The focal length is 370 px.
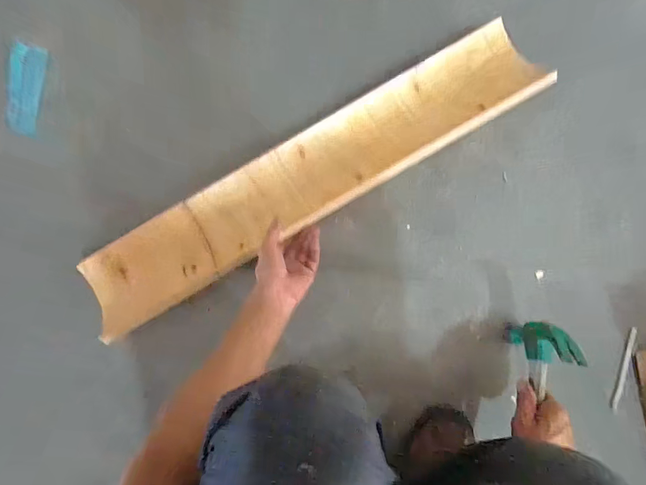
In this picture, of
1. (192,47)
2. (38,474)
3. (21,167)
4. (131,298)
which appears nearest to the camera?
(21,167)

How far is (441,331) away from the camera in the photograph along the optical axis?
57.8cm

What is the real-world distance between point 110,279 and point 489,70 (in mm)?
703

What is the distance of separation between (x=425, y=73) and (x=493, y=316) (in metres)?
0.41

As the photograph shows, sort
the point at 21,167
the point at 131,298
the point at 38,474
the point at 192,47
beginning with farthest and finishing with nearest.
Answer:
the point at 192,47 > the point at 131,298 > the point at 38,474 > the point at 21,167

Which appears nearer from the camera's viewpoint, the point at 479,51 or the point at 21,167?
the point at 21,167

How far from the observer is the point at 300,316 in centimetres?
57.9

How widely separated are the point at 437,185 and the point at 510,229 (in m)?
0.14

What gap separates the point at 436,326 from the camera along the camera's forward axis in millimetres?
580

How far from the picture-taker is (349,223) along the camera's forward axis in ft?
1.96

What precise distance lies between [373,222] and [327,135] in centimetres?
16.1

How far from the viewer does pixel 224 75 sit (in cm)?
78.2

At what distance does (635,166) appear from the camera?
0.62 m

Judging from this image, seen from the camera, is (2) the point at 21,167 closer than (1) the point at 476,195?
Yes

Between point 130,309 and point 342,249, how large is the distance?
355 millimetres

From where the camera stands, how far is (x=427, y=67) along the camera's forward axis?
0.61 metres

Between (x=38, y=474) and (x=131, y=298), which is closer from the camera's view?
(x=38, y=474)

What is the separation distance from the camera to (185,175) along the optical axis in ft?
2.33

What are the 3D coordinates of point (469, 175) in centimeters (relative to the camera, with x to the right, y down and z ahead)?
(24.0, -11.0, 59.8)

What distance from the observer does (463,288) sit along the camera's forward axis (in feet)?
1.91

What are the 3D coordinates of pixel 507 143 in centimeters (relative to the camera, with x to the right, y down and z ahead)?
(30.2, -16.1, 59.9)

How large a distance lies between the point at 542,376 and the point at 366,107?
46.9cm

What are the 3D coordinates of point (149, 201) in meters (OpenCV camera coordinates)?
(-0.312, -0.073, 0.661)
